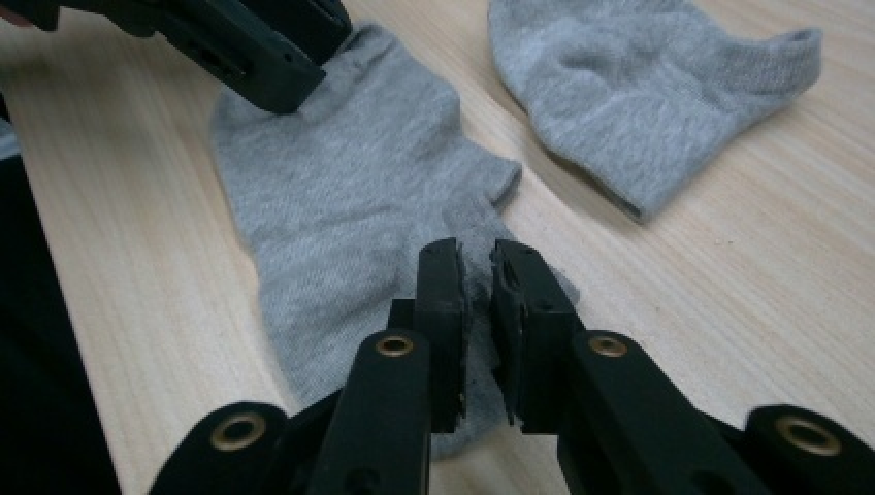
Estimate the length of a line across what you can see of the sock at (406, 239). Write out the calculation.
Real size ≈ 6.8 cm
Opposite edges: (258, 283), (495, 213)
Size in pixels = √((495 − 258)² + (283 − 213)²) = 247 px
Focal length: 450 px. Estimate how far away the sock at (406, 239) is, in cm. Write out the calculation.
Distance from the camera = focal length × real size / size in pixels = 450 × 6.8 / 247 = 12.4 cm
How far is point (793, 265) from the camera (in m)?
0.121
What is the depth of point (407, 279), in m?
0.107
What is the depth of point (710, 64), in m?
0.137
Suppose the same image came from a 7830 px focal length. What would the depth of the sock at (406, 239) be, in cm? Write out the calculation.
Distance from the camera = focal length × real size / size in pixels = 7830 × 6.8 / 247 = 215.6 cm
